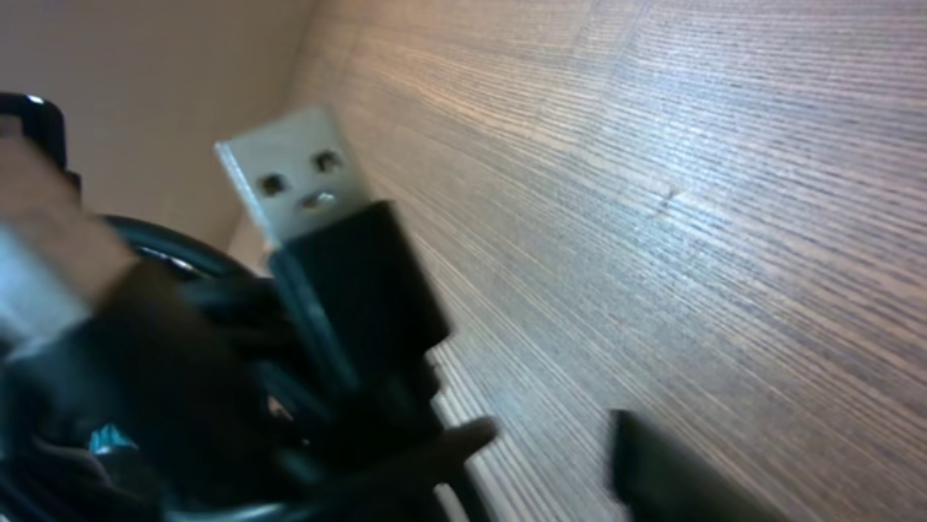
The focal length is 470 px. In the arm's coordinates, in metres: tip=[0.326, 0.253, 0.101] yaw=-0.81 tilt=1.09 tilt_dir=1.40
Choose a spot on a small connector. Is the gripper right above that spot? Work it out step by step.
Small connector: at (284, 183)
Going straight down, the gripper lands at: (457, 432)
Gap right in the picture ≈ -0.003 m
Gap up in the picture ≈ 0.043 m
Picture right, in the arm's axes = (cos(yaw), sin(yaw)) = (cos(-0.81), sin(-0.81)) = (0.689, -0.724)
Picture up, in the arm's axes = (-sin(yaw), cos(yaw)) = (0.724, 0.689)
Move = gap right × picture right + gap up × picture up = -0.003 × (0.689, -0.724) + 0.043 × (0.724, 0.689) = (0.029, 0.032) m
Goal = tip + move = (0.326, 0.253) + (0.029, 0.032) = (0.355, 0.285) m
Distance to move = √(0.029² + 0.032²) = 0.043 m
Lined up (within 0.02 m)? 0.043 ≥ 0.02, so no
